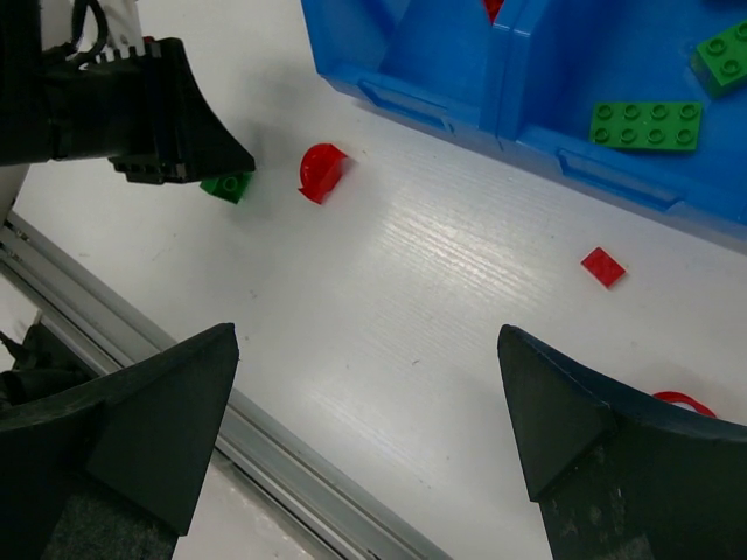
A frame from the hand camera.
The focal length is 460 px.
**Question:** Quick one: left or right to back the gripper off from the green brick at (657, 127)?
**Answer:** Left.

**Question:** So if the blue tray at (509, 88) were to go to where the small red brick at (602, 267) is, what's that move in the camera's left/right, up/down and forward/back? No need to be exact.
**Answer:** Right: 74 mm / down: 101 mm / forward: 43 mm.

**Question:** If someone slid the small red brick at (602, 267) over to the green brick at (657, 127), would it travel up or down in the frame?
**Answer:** Up.

